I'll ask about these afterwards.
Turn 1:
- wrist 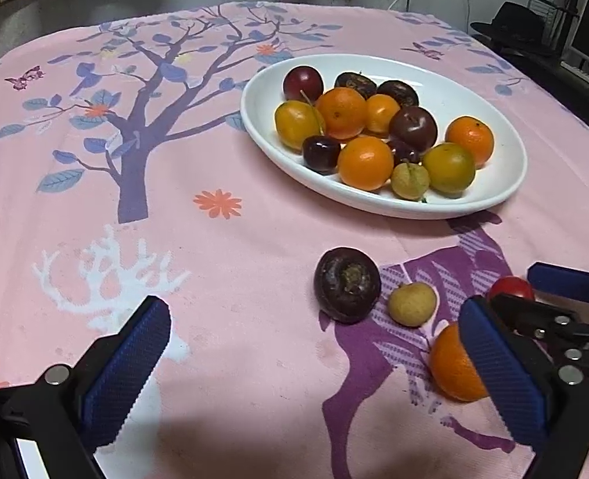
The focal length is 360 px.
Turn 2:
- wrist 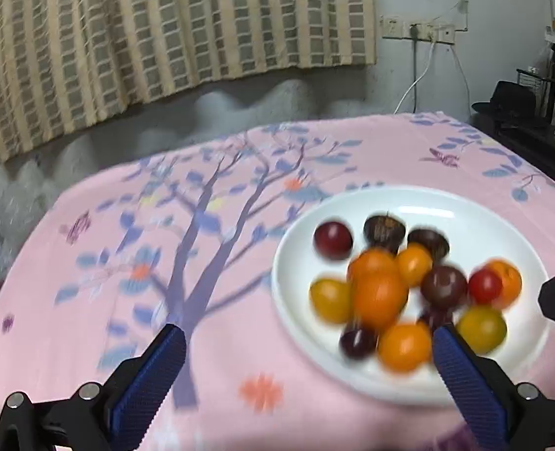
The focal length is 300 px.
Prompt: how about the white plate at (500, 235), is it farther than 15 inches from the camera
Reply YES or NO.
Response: NO

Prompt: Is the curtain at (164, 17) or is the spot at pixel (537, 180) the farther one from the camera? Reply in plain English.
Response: I'd go with the curtain at (164, 17).

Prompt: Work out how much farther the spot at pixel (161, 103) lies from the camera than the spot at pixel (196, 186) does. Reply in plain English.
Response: The spot at pixel (161, 103) sits 18.2 inches further back.

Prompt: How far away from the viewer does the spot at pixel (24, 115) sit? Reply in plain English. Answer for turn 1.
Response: Maybe 11.8 inches.

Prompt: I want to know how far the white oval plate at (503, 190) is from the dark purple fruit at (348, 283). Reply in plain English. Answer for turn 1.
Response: Straight line: 5.5 inches.

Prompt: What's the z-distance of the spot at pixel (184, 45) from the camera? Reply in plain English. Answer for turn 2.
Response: It's about 29.2 inches away.

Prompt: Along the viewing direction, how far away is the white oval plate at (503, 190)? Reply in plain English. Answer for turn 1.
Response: Around 8.8 inches.

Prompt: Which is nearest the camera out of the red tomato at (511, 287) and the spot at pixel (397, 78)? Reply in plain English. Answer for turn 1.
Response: That's the red tomato at (511, 287).

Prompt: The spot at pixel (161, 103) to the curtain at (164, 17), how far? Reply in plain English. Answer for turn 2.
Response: Around 12.2 inches, point to point.

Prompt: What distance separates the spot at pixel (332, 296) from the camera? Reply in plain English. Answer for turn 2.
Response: 8.5 inches, roughly.

